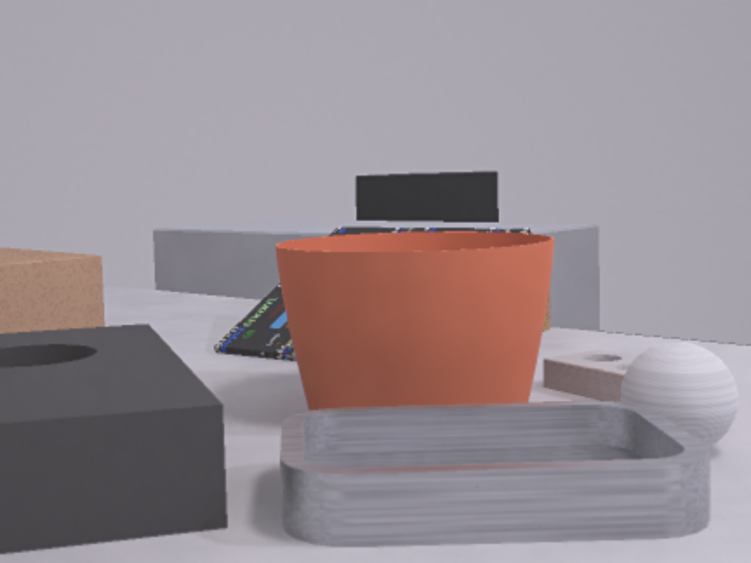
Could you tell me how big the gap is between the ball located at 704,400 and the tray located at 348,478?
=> 0.005 m
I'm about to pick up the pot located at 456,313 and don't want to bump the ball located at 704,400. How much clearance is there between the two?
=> 0.048 m
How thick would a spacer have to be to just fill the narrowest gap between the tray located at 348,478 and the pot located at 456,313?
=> 0.036 m
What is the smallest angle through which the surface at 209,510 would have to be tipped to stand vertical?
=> 0°
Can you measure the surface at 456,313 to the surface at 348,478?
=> 0.136 m
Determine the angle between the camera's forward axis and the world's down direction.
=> 84°
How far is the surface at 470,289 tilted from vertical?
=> 8°
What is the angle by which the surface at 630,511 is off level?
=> 90°
